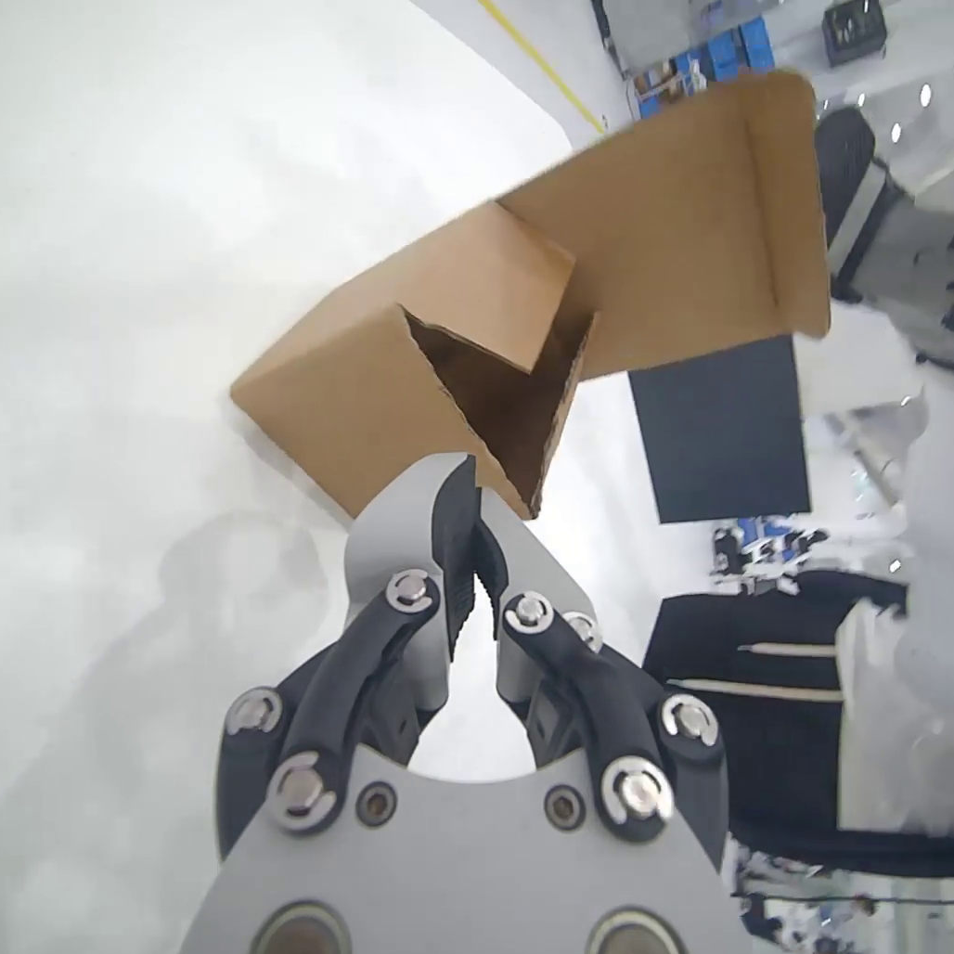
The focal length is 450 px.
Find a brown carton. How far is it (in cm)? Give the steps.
Location: (676, 239)
Edge pixels: (310, 475), (817, 175)
Size in the image = sqrt((817 - 310)^2 + (475 - 175)^2) = 589 px
Physical size ≈ 18.8 cm
Distance = focal length * physical size / size in the image = 450 * 18.8 / 589 = 14.4 cm
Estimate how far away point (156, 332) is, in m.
0.138
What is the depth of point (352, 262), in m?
0.211
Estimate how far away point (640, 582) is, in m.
0.526
